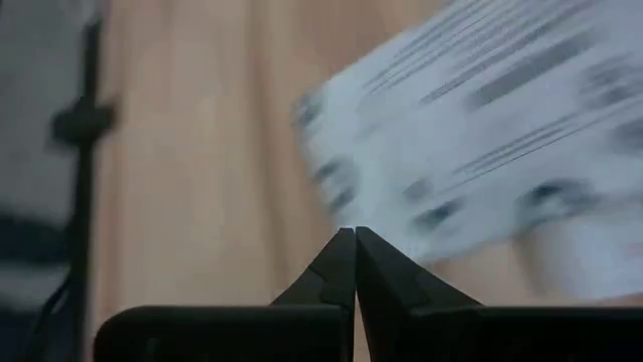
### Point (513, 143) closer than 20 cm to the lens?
Yes.

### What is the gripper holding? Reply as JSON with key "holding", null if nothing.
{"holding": null}

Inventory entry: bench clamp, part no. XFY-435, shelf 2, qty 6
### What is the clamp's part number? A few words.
XFY-435

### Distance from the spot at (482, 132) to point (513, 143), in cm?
1.2 cm.

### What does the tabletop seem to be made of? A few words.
wood

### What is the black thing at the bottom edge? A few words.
the gripper

